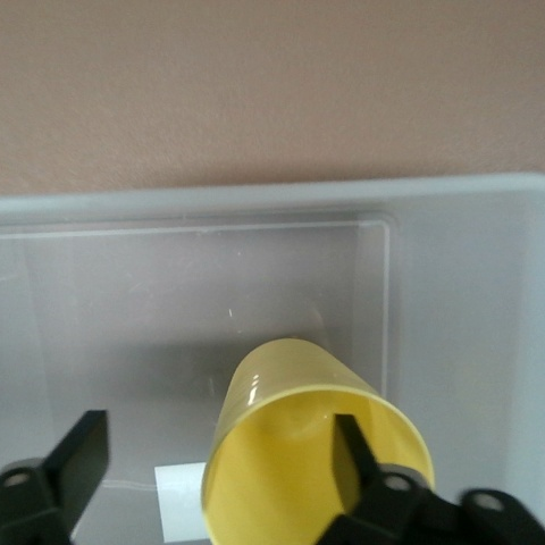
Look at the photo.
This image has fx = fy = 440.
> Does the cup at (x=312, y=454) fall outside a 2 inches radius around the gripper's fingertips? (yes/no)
Yes
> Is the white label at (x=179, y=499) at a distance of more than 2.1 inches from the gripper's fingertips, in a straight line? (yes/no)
Yes
